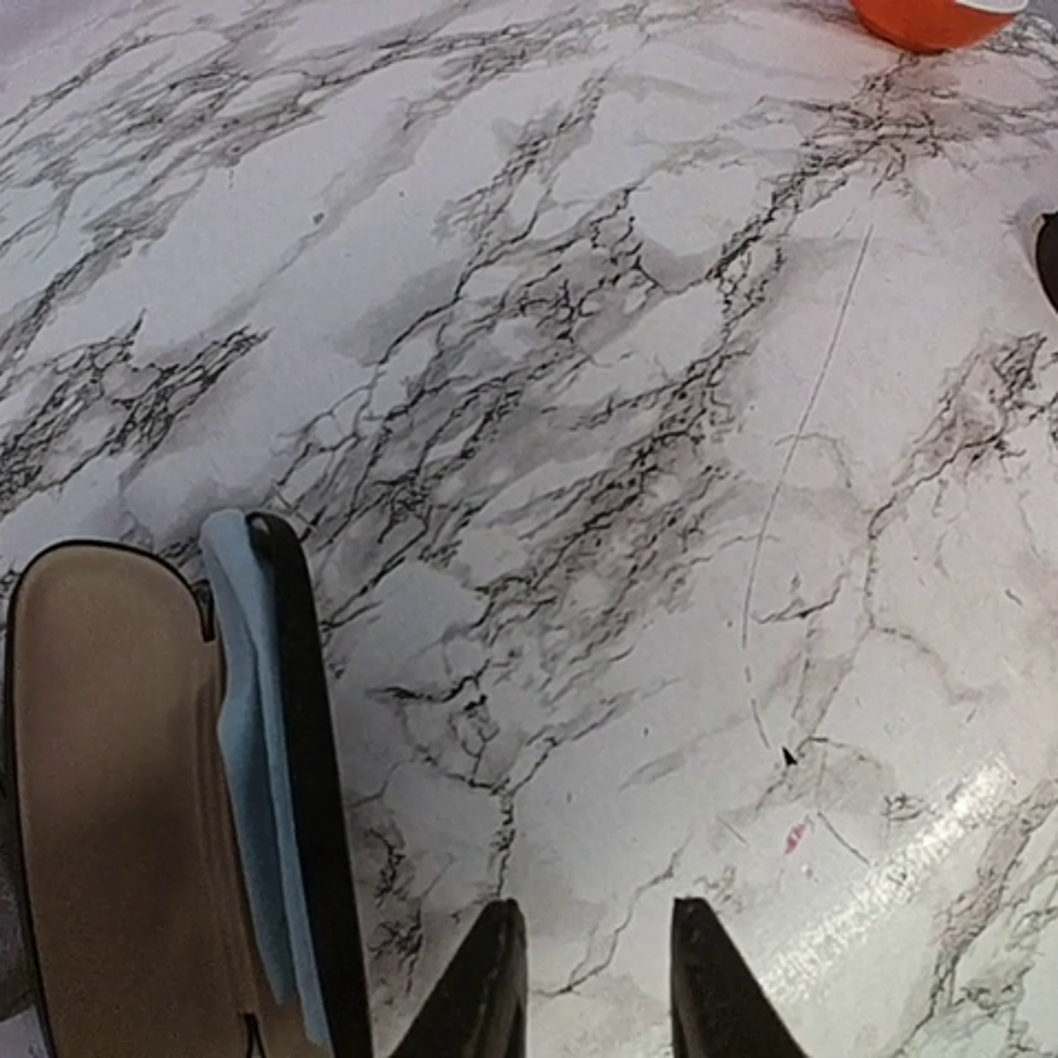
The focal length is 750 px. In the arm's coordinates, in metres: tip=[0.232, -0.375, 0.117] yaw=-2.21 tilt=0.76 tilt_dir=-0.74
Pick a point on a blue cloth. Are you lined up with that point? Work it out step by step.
Blue cloth: at (241, 583)
Going straight down, the gripper lands at: (563, 862)
Gap right in the picture ≈ -0.080 m
Gap up in the picture ≈ 0.068 m
Picture right, in the arm's axes = (cos(yaw), sin(yaw)) = (cos(-2.21), sin(-2.21)) = (-0.597, -0.803)
Picture up, in the arm's axes = (-sin(yaw), cos(yaw)) = (0.803, -0.597)
Move = gap right × picture right + gap up × picture up = -0.080 × (-0.597, -0.803) + 0.068 × (0.803, -0.597) = (0.102, 0.024) m
New position = tip + move = (0.232, -0.375) + (0.102, 0.024) = (0.334, -0.351) m
Length of the move = √(0.102² + 0.024²) = 0.105 m
Lined up (within 0.02 m)? 0.105 ≥ 0.02, so no
